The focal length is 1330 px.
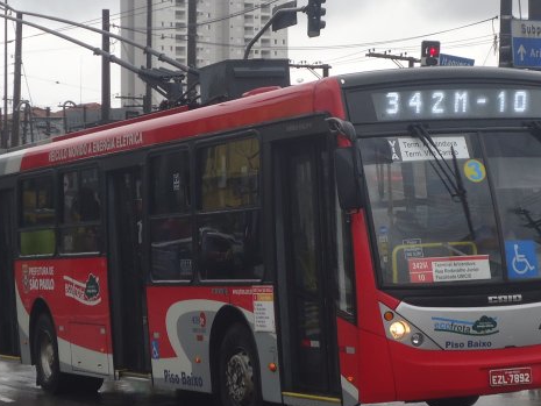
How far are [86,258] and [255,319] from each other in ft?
13.4

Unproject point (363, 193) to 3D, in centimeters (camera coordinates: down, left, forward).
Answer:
(-7, -71, 1021)

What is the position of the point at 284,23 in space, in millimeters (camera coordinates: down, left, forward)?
(-3406, -266, 25342)

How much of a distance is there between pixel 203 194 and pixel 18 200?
534 cm

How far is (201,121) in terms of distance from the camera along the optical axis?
12.6 meters

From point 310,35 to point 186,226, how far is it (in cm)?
1354

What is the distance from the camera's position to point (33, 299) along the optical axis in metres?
16.8

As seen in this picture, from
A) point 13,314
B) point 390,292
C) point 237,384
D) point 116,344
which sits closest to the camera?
point 390,292

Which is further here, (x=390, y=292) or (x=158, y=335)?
(x=158, y=335)

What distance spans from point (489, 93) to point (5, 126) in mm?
53545

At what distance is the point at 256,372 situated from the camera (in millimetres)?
11634

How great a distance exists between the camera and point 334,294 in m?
10.5

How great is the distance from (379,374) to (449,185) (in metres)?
1.56

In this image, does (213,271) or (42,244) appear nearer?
(213,271)

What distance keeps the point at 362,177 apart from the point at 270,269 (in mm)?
1535

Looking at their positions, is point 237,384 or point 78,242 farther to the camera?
point 78,242

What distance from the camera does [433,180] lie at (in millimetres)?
10320

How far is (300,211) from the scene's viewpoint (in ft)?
36.5

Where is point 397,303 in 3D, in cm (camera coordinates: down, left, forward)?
(76, -96, 1007)

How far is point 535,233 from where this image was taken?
10.4 m

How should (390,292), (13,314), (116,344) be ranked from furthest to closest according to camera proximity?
(13,314), (116,344), (390,292)

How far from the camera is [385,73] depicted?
35.1ft

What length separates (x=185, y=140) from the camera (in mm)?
12918
